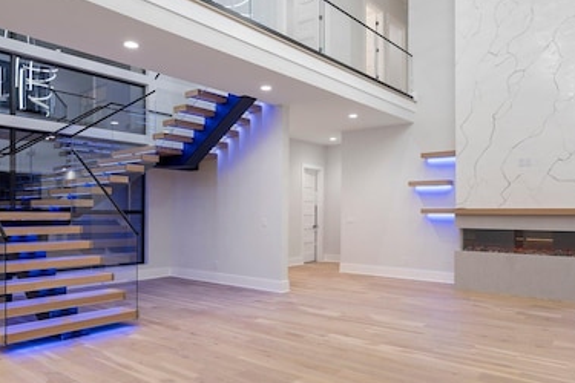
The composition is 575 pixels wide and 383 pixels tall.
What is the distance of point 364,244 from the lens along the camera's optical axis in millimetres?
9181

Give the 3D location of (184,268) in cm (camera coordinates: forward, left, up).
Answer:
(895, 204, -154)

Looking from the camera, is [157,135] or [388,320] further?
[157,135]

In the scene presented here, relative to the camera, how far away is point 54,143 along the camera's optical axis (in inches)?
270

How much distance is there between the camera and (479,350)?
166 inches

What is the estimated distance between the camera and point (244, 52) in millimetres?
5210

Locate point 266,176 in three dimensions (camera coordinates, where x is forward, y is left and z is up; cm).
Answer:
(747, 36, 24)

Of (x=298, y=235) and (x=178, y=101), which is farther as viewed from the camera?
(x=298, y=235)

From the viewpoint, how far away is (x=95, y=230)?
599 cm

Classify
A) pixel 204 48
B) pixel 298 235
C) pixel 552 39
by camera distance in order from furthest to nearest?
pixel 298 235 > pixel 552 39 > pixel 204 48

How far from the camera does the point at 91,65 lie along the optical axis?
8.10 meters

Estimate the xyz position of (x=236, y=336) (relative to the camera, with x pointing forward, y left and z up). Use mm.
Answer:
(4718, 532, -1524)

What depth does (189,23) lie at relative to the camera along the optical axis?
4.62 metres

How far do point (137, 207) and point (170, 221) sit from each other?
762mm

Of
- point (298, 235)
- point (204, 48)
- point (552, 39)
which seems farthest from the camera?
point (298, 235)

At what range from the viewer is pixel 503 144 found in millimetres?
7224

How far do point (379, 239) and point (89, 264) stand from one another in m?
5.51

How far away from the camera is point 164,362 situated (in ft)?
12.8

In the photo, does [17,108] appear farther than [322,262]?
No

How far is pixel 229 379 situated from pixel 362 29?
824 cm

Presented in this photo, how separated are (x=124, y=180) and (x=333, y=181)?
6.03 m

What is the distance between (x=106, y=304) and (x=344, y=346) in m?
3.17

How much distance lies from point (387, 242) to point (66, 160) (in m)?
5.87
